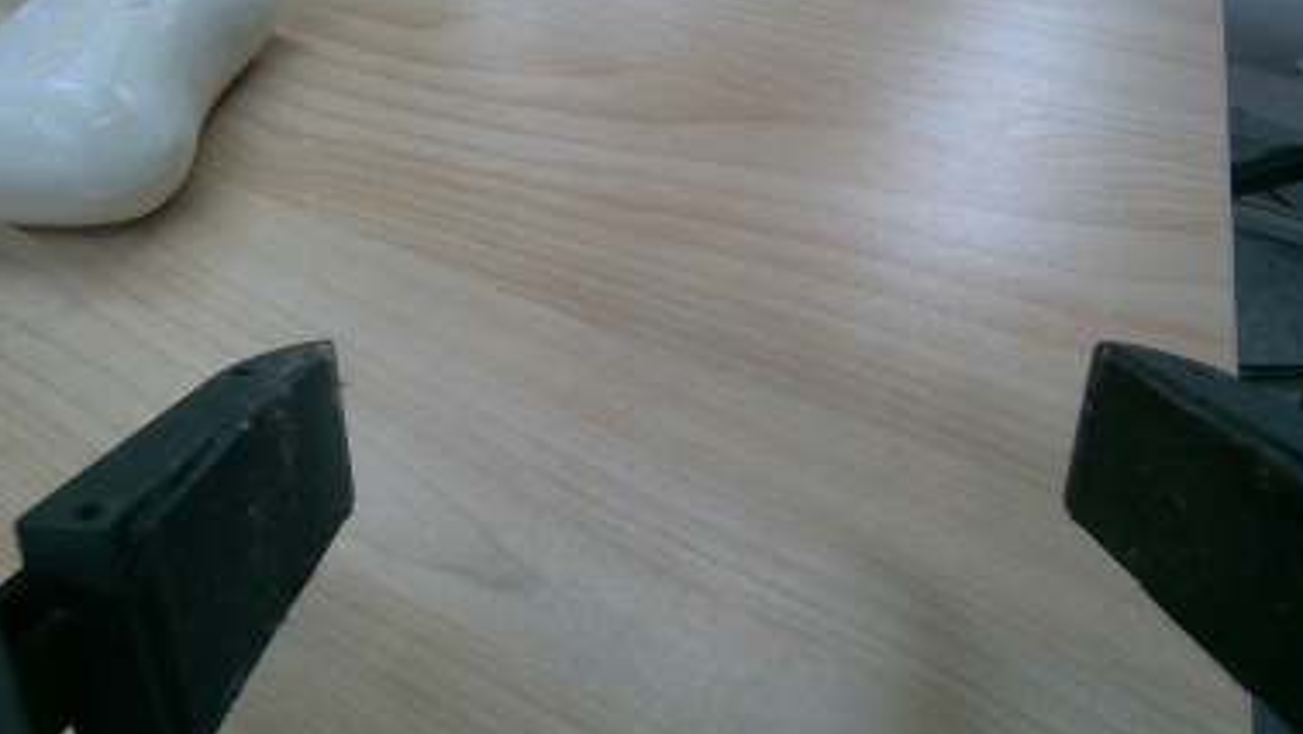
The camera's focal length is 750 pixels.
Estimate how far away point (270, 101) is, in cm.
18.6
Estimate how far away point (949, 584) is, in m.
0.112
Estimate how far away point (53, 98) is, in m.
0.137
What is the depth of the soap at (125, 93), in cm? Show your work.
Physical span ≈ 4.3 cm
Opposite edges: (5, 21), (197, 137)
Apparent span = √((197 - 5)² + (137 - 21)²) = 224 px
Depth = focal length × physical span / apparent span = 750 × 4.3 / 224 = 14.4 cm
